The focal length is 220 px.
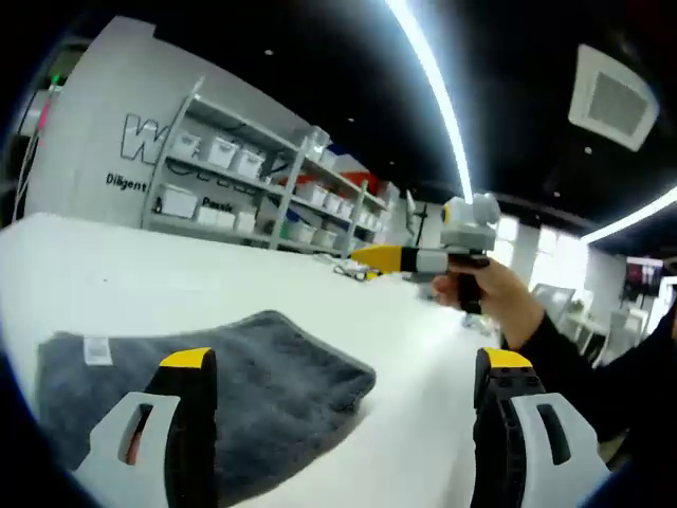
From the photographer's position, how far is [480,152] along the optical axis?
9.679 ft

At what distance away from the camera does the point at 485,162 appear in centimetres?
316.9

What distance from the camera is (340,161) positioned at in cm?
401.6

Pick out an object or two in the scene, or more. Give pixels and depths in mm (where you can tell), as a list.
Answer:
- folded grey towel (227, 397): 142 mm
- small white label (97, 349)

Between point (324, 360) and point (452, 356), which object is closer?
point (324, 360)

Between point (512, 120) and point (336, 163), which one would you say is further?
point (336, 163)

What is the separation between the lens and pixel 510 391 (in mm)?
55

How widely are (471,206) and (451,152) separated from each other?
146.13 inches

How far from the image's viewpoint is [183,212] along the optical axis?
1.822 metres

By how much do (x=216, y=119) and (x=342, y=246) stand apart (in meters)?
2.817

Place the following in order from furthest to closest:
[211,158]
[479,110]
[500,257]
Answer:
1. [500,257]
2. [479,110]
3. [211,158]

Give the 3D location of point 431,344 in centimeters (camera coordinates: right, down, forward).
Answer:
(19.6, 20.2, 43.9)

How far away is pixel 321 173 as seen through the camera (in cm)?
317.1

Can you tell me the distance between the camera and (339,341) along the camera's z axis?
1.216ft

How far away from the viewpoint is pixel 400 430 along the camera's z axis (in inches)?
6.87

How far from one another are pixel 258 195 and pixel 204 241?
7.072ft

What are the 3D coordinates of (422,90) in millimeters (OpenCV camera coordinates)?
(928, -1875, 1966)

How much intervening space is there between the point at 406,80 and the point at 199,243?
2530 millimetres
